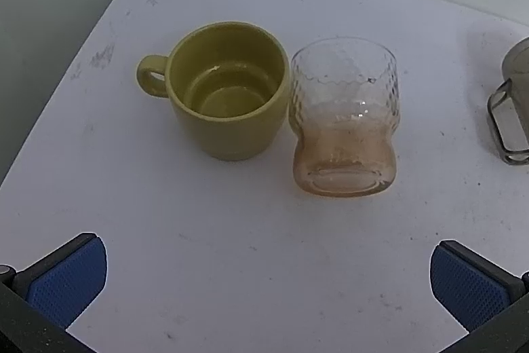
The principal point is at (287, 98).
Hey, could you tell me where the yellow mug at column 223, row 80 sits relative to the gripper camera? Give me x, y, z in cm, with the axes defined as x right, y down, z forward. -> (-4.4, -2.1, 41.6)
